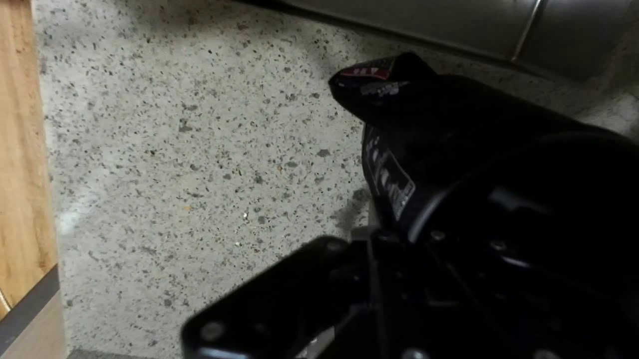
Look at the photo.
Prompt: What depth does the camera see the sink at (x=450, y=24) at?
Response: 12.0 inches

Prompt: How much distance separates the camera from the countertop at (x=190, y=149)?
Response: 13.5 inches

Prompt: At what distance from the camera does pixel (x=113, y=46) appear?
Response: 11.8 inches

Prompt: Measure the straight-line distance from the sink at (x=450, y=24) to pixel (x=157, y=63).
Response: 9.7 inches

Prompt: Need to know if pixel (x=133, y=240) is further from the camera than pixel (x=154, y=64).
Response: yes

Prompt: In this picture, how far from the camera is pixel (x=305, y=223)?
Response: 14.9 inches

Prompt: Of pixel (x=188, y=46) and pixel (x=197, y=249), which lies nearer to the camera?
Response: pixel (x=188, y=46)

